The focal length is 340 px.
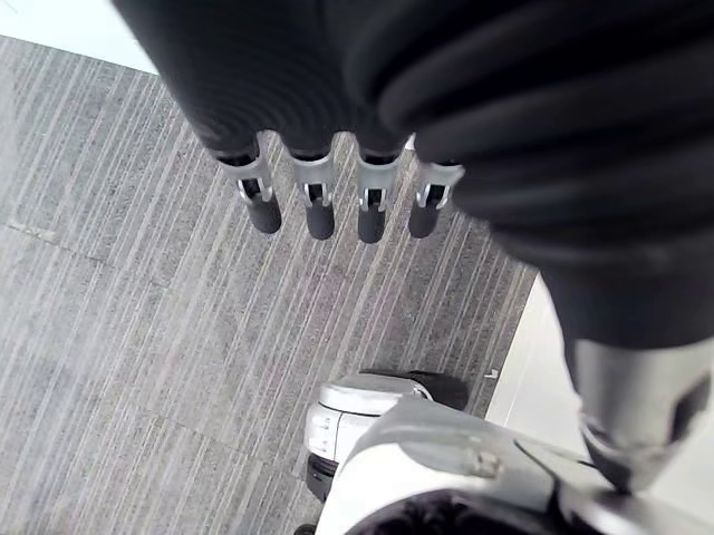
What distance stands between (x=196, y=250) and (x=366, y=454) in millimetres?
624

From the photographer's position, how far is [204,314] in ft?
2.068

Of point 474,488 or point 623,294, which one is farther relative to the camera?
point 474,488

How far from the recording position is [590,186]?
0.051 metres

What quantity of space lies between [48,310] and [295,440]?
1.803 feet

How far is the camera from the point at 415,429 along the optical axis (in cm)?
12.4

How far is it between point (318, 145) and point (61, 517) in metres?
0.912

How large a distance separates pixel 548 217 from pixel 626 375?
3.9 centimetres

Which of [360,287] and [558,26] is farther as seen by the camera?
[360,287]

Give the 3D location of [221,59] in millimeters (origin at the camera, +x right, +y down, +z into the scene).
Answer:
(-27, -40, 62)

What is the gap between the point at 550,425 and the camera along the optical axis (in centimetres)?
41.4

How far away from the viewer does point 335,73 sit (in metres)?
0.065

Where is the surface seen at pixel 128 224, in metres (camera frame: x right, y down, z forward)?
(-0.468, -0.104, 0.661)

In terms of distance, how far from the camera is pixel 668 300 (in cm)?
5.7

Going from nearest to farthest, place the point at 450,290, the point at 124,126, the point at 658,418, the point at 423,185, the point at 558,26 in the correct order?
the point at 558,26, the point at 658,418, the point at 423,185, the point at 450,290, the point at 124,126

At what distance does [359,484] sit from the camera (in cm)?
11.8

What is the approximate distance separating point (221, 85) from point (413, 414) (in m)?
0.133

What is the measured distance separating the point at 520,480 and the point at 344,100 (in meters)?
0.111

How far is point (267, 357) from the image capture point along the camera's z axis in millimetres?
613

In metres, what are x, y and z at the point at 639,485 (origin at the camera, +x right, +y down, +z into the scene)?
(0.074, 0.056, 0.091)

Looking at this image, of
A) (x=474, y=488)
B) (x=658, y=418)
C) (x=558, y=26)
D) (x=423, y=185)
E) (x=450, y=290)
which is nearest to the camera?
(x=558, y=26)

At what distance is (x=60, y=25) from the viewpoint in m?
0.645

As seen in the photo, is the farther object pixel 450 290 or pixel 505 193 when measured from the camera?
pixel 450 290
